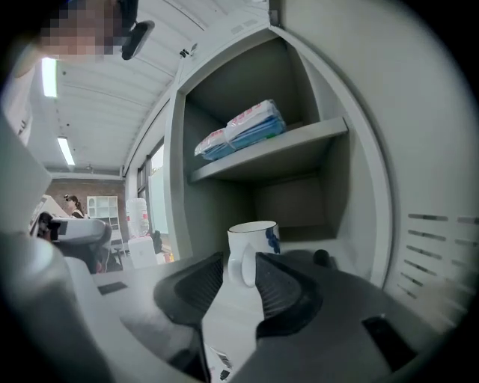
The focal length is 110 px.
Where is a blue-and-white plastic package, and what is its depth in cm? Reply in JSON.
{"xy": [242, 128], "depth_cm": 12.8}
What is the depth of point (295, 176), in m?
0.419
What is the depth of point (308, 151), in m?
0.167
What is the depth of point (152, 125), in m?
1.478
